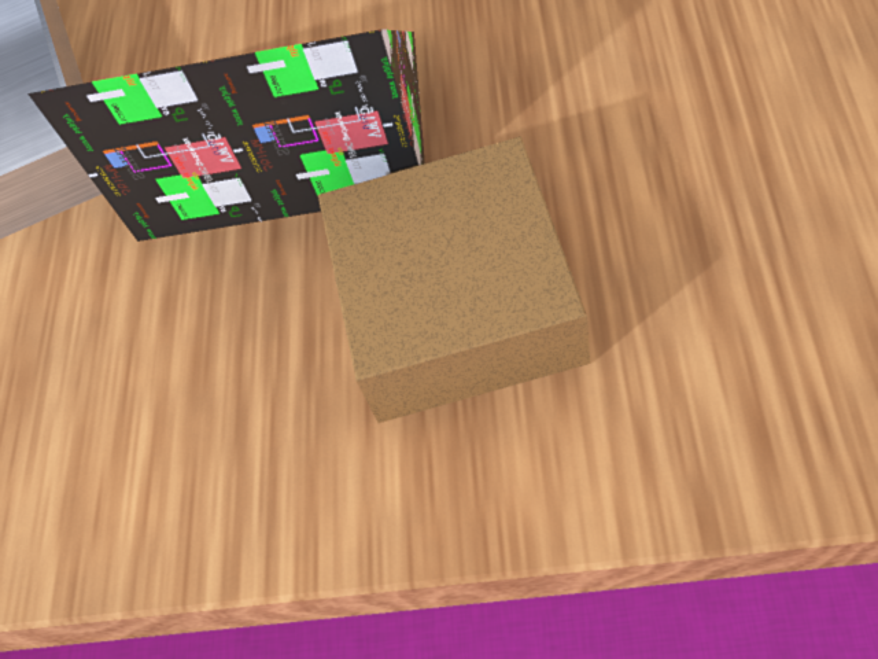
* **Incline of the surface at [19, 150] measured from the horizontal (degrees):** 0
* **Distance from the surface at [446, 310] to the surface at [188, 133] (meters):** 0.124
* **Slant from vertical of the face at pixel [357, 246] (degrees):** 90
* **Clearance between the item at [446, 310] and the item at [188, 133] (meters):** 0.014
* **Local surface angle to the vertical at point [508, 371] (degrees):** 0
